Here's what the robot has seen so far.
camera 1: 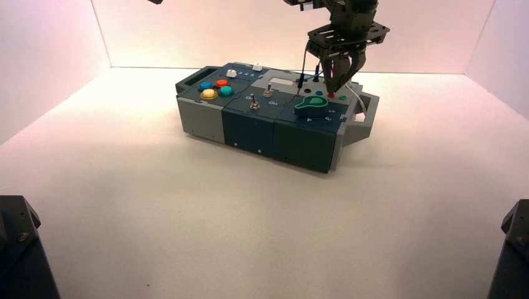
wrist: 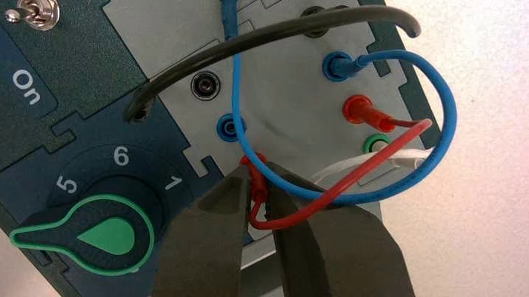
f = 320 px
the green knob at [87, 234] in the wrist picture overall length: 5.5 centimetres
